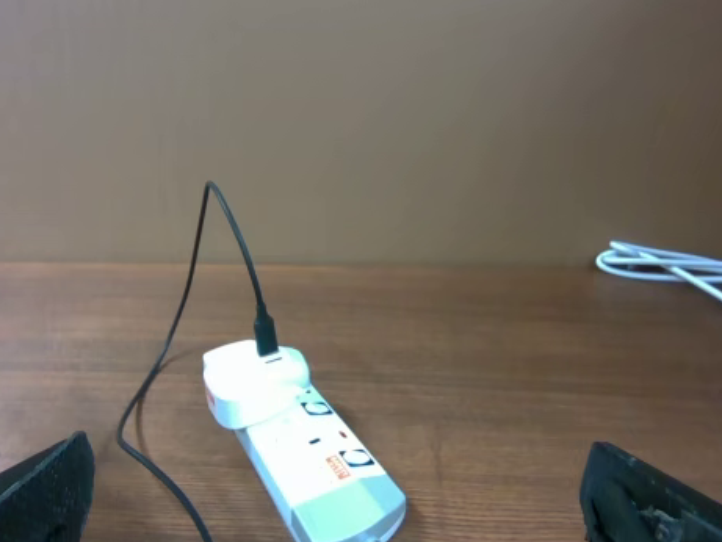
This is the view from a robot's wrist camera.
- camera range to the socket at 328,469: 30.6 cm
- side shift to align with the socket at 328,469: Left by 0.7 cm
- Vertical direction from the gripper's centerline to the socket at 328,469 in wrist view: Down
